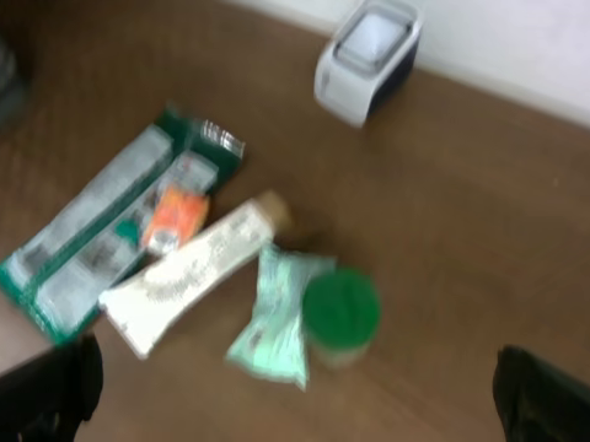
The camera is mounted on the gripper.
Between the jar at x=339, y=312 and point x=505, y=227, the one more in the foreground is the jar at x=339, y=312.
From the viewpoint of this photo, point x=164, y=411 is 38.2 centimeters away.
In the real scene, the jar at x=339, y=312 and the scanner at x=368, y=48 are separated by 33.7 centimeters, point to point.
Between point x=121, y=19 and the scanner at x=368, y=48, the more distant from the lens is point x=121, y=19.
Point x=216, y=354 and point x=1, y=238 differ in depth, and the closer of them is point x=216, y=354.
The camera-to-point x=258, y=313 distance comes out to 39.7 centimeters.
